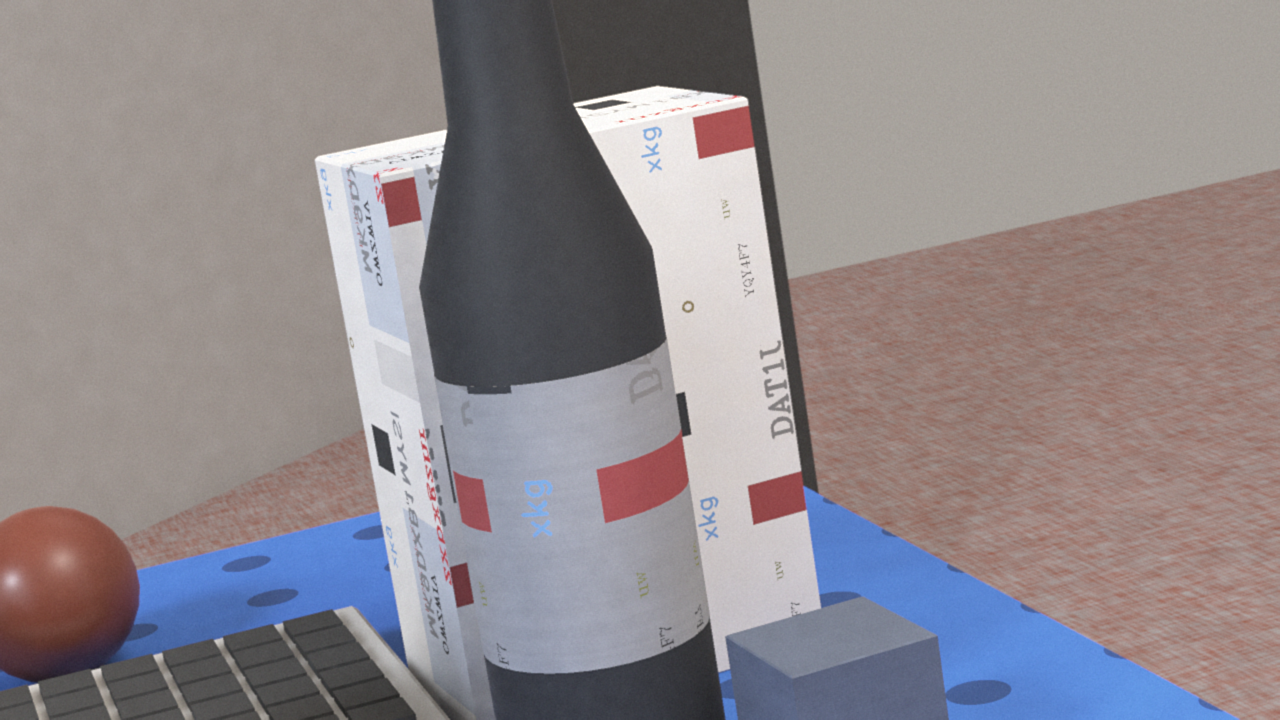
Give an estimate of the distance between the surface at (519, 249) and the surface at (379, 570). Measure in m. Round it. Format: JSON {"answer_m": 0.30}
Depth reading at the ball at (62, 593) in m? Round it. Format: JSON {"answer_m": 0.79}
Say how far the surface at (403, 525) is from the ball at (62, 593). Measure in m. Round it. Format: JSON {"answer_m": 0.13}
Could you estimate how far the surface at (1105, 617) is from the camera in m? Round it. Format: JSON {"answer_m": 3.20}
Relative to the camera, is the surface at (519, 249) nearer than the surface at (610, 109)? Format: JSON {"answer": true}
